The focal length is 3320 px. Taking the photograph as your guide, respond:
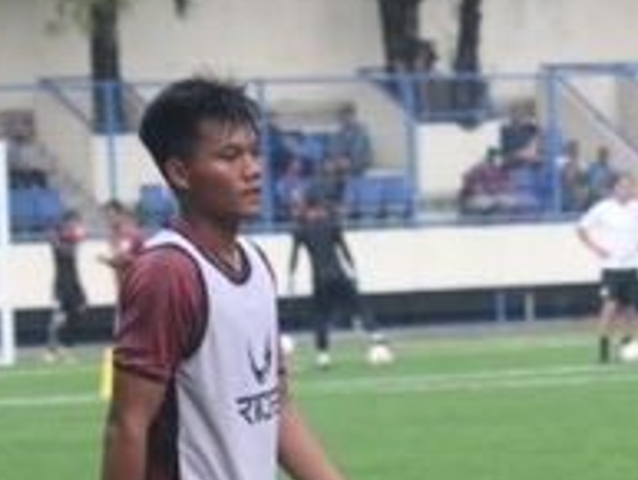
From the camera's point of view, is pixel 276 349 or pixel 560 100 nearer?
pixel 276 349

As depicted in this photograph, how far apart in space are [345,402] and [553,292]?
58.2 feet

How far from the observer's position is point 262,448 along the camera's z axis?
7.70m

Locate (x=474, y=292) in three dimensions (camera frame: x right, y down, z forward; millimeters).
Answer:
(2217, 755, 47406)

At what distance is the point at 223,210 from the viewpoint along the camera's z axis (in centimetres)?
763

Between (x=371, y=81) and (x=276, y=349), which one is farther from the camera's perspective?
(x=371, y=81)

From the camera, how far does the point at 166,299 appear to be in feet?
24.7

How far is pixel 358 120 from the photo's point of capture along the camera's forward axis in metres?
49.6

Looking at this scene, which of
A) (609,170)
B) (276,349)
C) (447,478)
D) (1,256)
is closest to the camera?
(276,349)

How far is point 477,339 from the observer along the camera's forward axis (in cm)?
4336

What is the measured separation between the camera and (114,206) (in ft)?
128

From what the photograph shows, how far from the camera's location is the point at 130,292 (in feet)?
24.8

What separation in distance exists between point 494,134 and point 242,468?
41748 mm

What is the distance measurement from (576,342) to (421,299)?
6596 millimetres

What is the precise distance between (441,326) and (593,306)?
261 cm

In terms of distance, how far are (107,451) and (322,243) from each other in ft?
97.3

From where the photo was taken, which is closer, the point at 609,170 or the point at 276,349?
the point at 276,349

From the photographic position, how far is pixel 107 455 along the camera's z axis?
7532 millimetres

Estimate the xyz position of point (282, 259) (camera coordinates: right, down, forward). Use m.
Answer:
(-0.50, 0.27, 45.85)

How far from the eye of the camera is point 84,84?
47.8m

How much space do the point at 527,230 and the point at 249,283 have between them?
39055 mm

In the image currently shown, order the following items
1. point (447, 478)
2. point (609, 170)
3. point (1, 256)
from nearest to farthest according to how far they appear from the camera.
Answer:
point (447, 478)
point (1, 256)
point (609, 170)

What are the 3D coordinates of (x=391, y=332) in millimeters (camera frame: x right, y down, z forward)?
(997, 1268, 45515)
